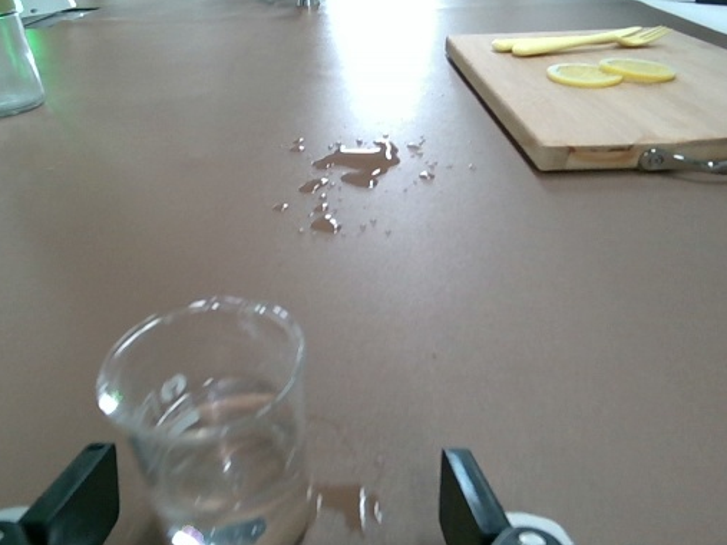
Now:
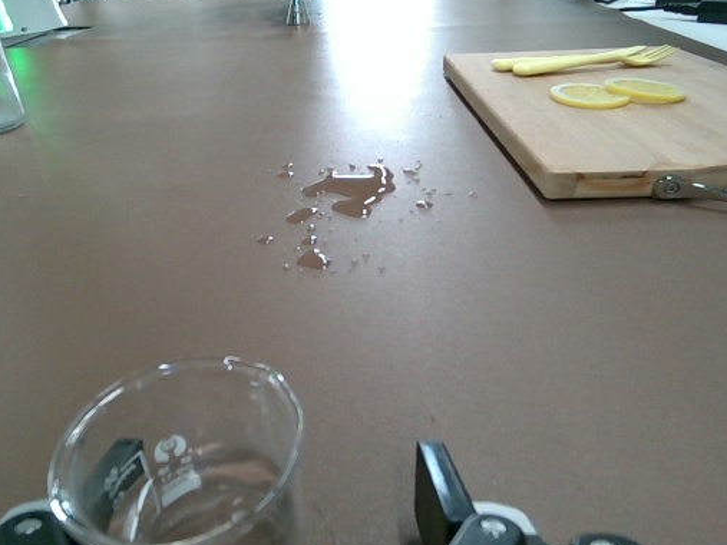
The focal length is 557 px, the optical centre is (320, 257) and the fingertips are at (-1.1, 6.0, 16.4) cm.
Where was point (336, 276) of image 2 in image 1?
[346, 238]
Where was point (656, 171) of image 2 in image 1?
[641, 144]
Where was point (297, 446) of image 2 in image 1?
[296, 369]
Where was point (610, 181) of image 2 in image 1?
[598, 154]
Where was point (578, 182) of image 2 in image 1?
[569, 155]
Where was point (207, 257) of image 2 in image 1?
[227, 223]
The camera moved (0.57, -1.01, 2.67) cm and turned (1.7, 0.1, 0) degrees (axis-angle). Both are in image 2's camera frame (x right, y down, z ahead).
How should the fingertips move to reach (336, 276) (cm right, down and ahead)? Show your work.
Same point in image 1: (346, 238)
Lens distortion: small
Without the rotation = (346, 238) rotated by (-1.7, -0.1, 0) degrees = (345, 255)
Shift in y = 255 - 276 = -21 px
Pixels from centre = 255 - 257 = -2 px
Depth = (focal length × move down - pixels from centre × move ahead) / shift = (557 × (-1.01) - (-2) × 2.67) / (-21) = (-562.57 - (-5.34)) / (-21) = -557.23 / (-21) = 26.5 cm
Right of the camera = (x - centre x) × depth / focal length = (336 - 320) × 26.5 / 557 = 0.8 cm
Down from the camera = (y - centre y) × depth / focal length = (276 - 257) × 26.5 / 557 = 0.9 cm
From the fingertips = (right, down, depth) - fingertips = (0.8, 0.9, 26.5) - (-1.1, 6.0, 16.4) = (1.9, -5.1, 10.1) cm
Is that point where the fingertips would close? no
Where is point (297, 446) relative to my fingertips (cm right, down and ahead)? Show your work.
Same point in image 1: (296, 369)
Lens distortion: small
Without the rotation = (296, 369) rotated by (-1.7, -0.1, 0) degrees = (295, 386)
Shift in y = 386 - 446 = -60 px
Pixels from centre = 386 - 257 = 129 px
Depth = (focal length × move down - pixels from centre × move ahead) / shift = (557 × (-1.01) - 129 × 2.67) / (-60) = (-562.57 - 344.43) / (-60) = -907 / (-60) = 15.1 cm
Right of the camera = (x - centre x) × depth / focal length = (297 - 320) × 15.1 / 557 = -0.6 cm
Down from the camera = (y - centre y) × depth / focal length = (446 - 257) × 15.1 / 557 = 5.1 cm
From the fingertips = (right, down, depth) - fingertips = (-0.6, 5.1, 15.1) - (-1.1, 6.0, 16.4) = (0.5, -0.9, -1.3) cm
Is that point where the fingertips would close? yes
